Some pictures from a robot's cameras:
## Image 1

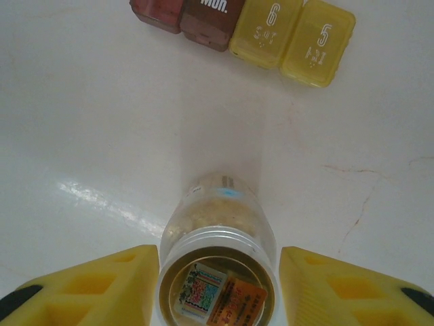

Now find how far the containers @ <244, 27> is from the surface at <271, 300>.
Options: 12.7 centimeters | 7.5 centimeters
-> 12.7 centimeters
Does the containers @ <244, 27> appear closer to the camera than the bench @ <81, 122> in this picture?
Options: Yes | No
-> Yes
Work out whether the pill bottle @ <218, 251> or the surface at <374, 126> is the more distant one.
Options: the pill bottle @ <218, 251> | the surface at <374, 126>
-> the surface at <374, 126>
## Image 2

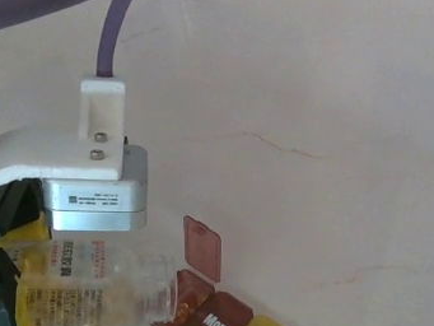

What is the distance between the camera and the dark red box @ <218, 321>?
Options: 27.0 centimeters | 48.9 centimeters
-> 27.0 centimeters
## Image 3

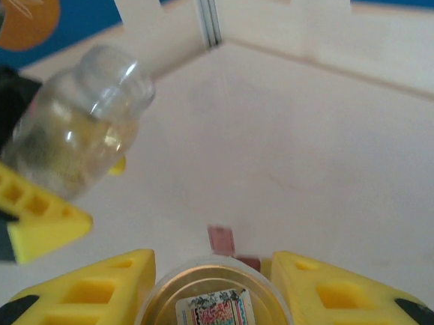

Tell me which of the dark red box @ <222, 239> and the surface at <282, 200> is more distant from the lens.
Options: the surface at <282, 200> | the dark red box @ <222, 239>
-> the surface at <282, 200>
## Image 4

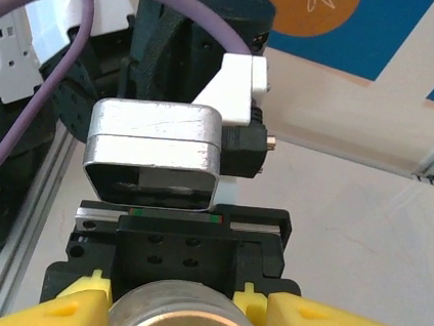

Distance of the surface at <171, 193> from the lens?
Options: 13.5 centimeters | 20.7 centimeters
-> 13.5 centimeters
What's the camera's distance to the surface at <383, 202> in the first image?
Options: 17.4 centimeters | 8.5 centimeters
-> 17.4 centimeters
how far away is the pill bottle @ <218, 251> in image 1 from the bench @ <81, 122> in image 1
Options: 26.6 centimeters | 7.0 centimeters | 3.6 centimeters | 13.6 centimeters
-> 13.6 centimeters
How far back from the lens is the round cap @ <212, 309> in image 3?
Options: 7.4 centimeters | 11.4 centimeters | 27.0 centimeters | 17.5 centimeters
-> 7.4 centimeters
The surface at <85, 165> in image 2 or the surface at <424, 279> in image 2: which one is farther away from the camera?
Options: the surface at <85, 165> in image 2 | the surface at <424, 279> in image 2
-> the surface at <424, 279> in image 2
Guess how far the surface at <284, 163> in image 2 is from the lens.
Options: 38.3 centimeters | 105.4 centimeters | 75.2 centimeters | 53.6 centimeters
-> 38.3 centimeters
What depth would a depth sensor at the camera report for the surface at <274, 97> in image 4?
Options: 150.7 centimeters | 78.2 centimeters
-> 78.2 centimeters
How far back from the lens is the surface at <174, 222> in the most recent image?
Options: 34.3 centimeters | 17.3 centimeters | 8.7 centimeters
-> 17.3 centimeters
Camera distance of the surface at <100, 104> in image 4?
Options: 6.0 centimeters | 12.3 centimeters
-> 12.3 centimeters
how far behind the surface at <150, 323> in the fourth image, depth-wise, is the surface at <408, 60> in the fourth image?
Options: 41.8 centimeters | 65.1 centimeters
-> 65.1 centimeters
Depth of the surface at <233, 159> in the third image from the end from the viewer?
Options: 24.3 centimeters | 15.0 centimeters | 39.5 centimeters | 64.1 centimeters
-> 39.5 centimeters
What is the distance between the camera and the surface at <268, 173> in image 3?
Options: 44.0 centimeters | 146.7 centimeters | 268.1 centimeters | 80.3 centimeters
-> 44.0 centimeters
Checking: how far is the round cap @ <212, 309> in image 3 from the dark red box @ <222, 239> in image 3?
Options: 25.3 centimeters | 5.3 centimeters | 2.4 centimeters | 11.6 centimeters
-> 25.3 centimeters
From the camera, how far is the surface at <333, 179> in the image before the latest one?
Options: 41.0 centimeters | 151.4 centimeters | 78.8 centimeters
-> 41.0 centimeters
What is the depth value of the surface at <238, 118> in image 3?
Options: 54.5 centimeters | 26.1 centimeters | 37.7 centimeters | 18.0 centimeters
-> 54.5 centimeters
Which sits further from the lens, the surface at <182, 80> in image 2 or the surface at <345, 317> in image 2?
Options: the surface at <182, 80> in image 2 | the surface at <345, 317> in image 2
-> the surface at <182, 80> in image 2
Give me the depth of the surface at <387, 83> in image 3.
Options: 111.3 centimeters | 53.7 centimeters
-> 53.7 centimeters
